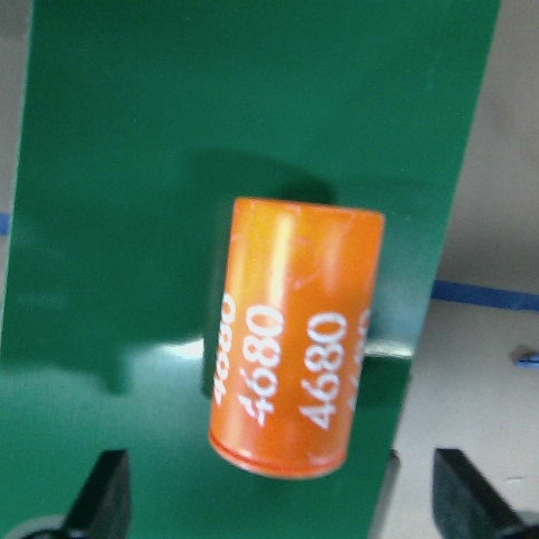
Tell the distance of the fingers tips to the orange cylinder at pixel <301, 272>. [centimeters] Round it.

6

